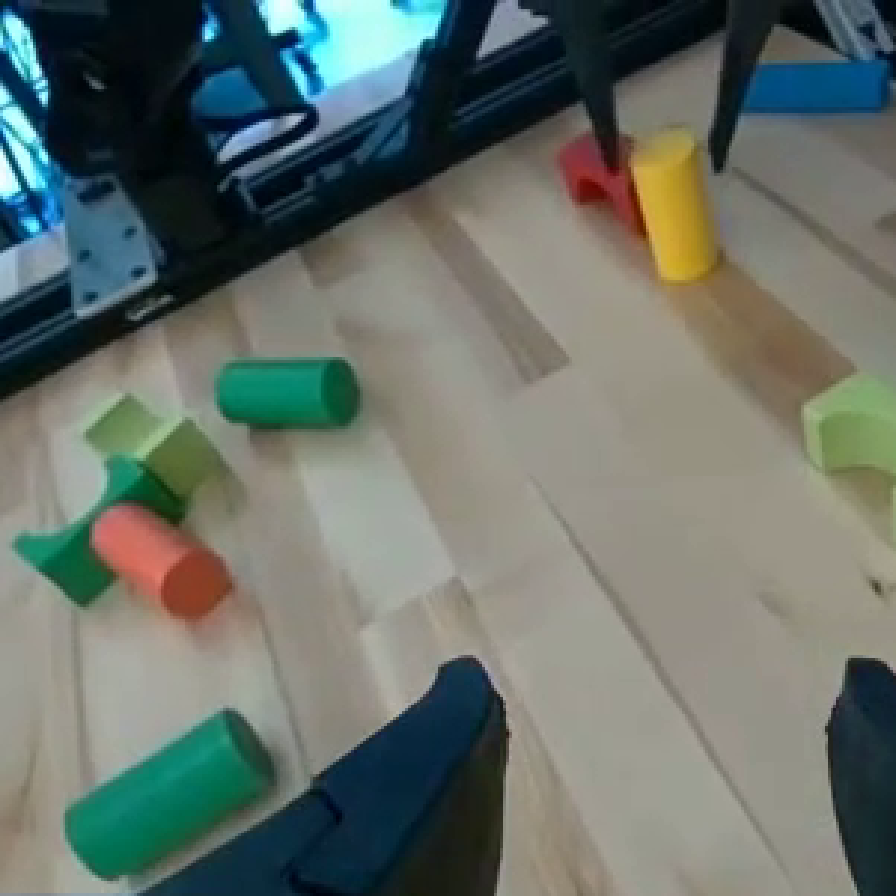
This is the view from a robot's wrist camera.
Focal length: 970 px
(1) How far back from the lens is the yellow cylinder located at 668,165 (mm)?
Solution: 405 millimeters
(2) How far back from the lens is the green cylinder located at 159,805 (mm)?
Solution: 313 millimeters
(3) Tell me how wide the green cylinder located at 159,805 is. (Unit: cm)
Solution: 3.1 centimeters
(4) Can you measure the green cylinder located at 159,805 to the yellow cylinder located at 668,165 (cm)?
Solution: 31.5 centimeters
